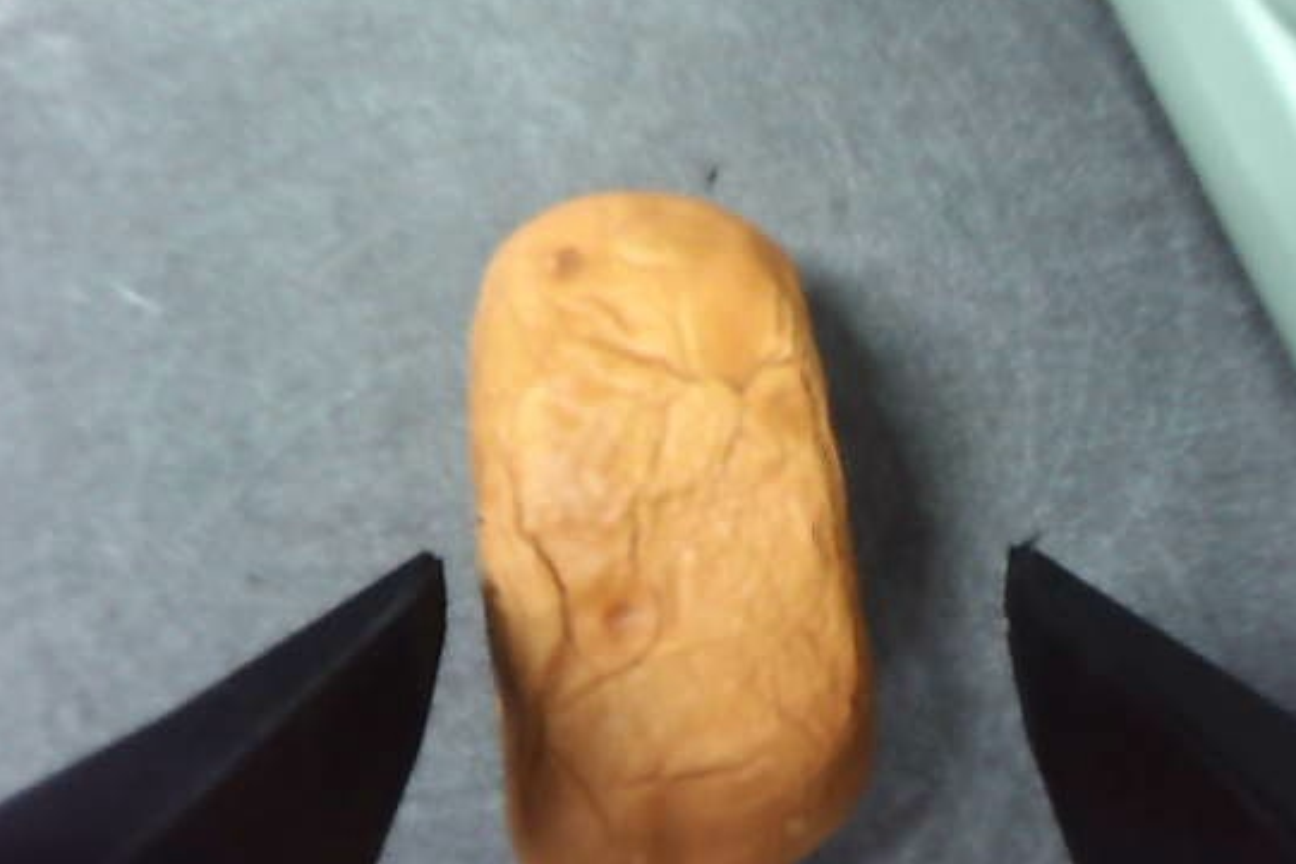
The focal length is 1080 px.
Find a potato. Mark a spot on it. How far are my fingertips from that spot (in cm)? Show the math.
Where the fingertips would meet: pixel (732, 586), depth ≈ 12.3 cm
Potato: pixel (669, 546), depth ≈ 12.0 cm
Forward = object depth − fingertip depth = 12.0 − 12.3 = -0.3 cm
Right of the fingertips ≈ -0.7 cm
Down from the fingertips ≈ -0.5 cm
Distance = √(forward² + right² + down²) = √((-0.3)² + (-0.7)² + (-0.5)²) = 0.9 cm
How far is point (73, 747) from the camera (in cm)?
16.2
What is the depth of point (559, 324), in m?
0.13
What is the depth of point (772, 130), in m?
0.19
